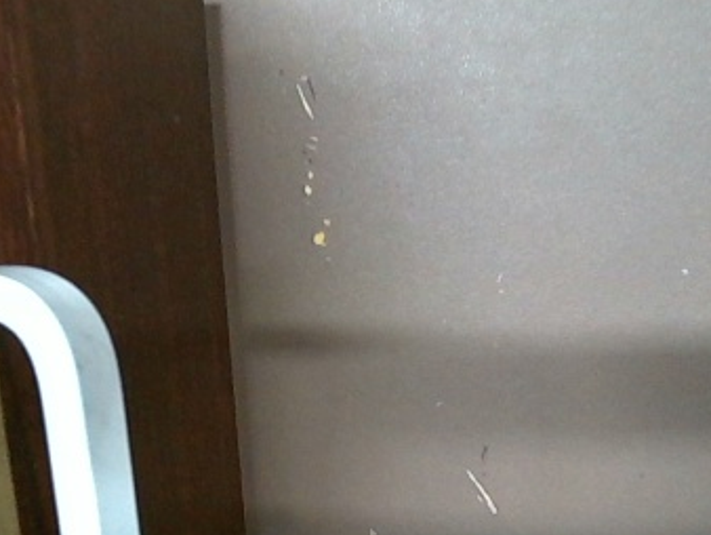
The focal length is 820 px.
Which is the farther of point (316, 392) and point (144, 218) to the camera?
point (316, 392)

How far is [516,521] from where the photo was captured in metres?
0.268

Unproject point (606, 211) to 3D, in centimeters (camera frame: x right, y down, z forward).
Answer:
(7.6, -1.7, 25.1)

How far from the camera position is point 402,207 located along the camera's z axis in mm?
267

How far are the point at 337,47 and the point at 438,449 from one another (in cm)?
13.6

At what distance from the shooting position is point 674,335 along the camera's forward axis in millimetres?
249

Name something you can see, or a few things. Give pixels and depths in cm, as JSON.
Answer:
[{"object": "handle bar", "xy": [87, 510], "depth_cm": 12.3}]

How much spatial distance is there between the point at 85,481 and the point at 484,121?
176 millimetres

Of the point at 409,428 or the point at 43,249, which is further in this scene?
the point at 409,428

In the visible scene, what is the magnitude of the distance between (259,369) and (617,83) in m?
0.148

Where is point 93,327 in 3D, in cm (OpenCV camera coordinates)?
(-4.2, 1.0, 12.9)

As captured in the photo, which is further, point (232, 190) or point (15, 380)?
point (232, 190)

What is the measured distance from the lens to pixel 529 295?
259 mm

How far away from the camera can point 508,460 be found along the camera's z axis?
0.266 m

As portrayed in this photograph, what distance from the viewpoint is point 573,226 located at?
25.4cm

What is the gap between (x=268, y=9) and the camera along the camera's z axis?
0.892 feet

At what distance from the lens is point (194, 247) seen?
25.7 centimetres

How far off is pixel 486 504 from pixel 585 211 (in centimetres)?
10.1
